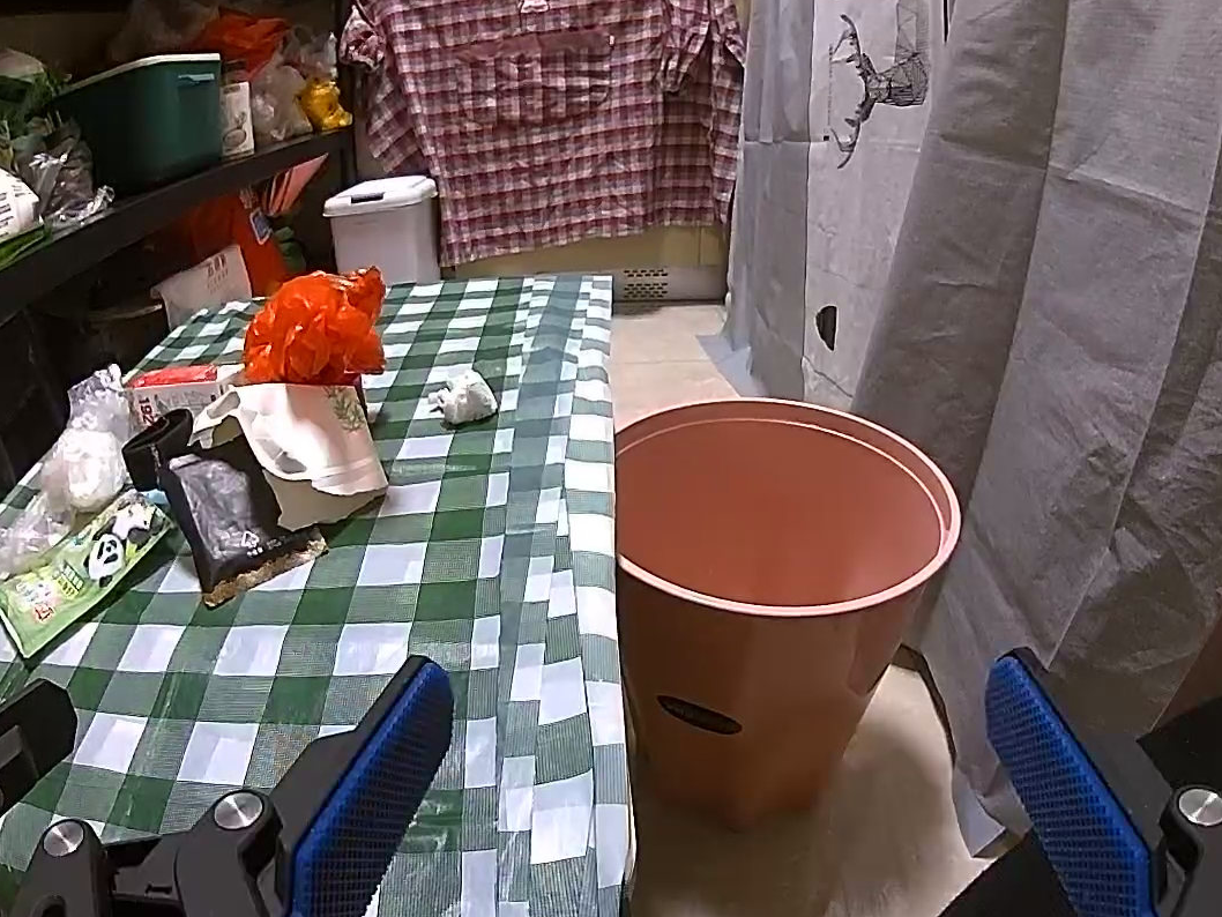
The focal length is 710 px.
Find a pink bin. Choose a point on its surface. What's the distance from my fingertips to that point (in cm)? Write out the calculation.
Where the fingertips would meet: pixel (722, 670), depth: about 12.9 cm
Pink bin: pixel (782, 456), depth: about 57.0 cm
Ahead = object depth - fingertip depth = 57.0 - 12.9 = 44.1 cm
Right of the fingertips: about 5.1 cm
Down from the fingertips: about -5.1 cm
Distance = sqrt(ahead^2 + right^2 + down^2) = sqrt(44.1^2 + 5.1^2 + (-5.1)^2) = 44.7 cm
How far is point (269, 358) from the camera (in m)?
0.34
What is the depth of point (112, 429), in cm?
33.8
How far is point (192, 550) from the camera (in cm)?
28.6
